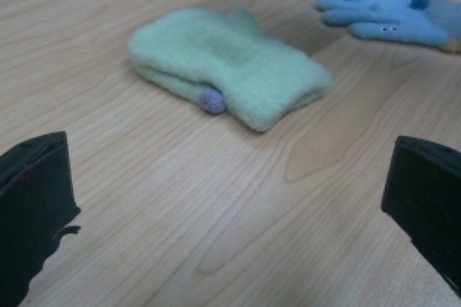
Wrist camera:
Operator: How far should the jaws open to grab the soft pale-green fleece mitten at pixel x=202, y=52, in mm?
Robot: 106 millimetres
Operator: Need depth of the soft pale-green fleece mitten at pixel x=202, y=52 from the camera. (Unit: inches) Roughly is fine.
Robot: 8 inches
